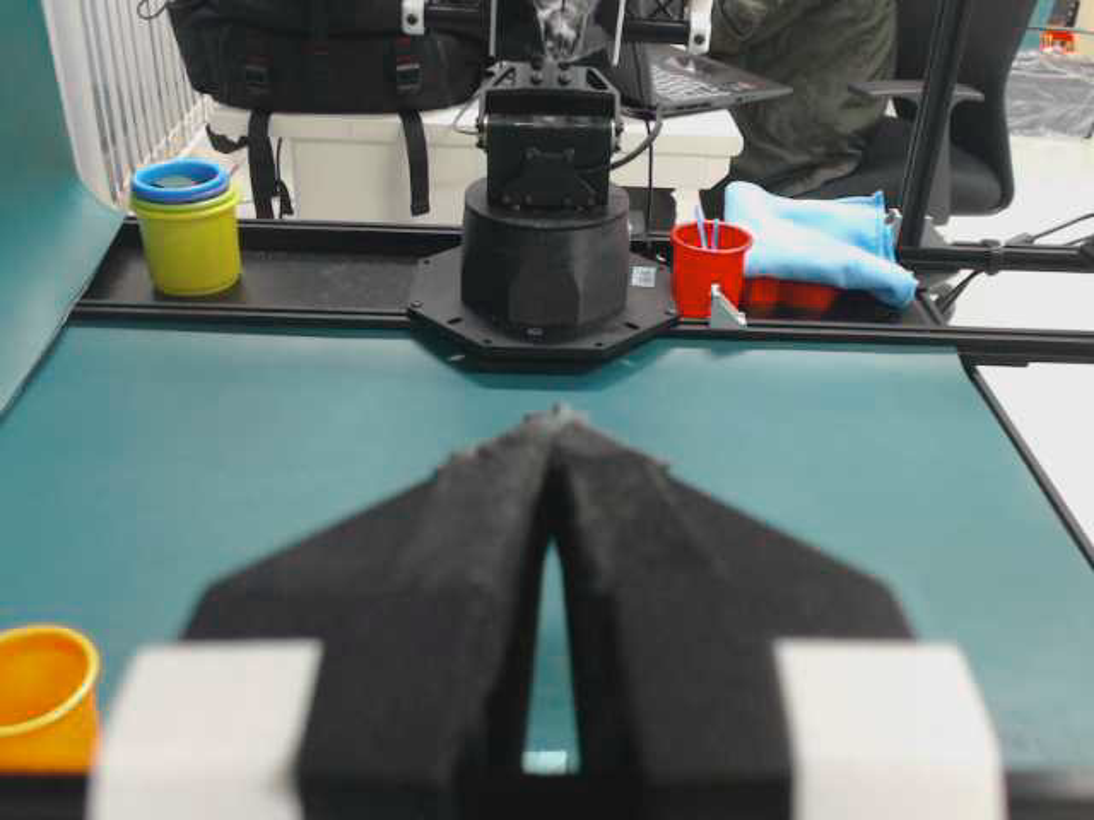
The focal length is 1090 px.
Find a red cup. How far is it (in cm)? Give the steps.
Location: (710, 269)
Edge pixels: (672, 269), (744, 269)
Span in pixels = 744 − 672 = 72 px
Real span ≈ 5.5 cm
Depth = focal length × real span / span in pixels = 1090 × 5.5 / 72 = 83.3 cm
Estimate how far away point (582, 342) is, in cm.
76.7
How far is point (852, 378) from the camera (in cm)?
77.5
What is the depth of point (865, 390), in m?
0.761
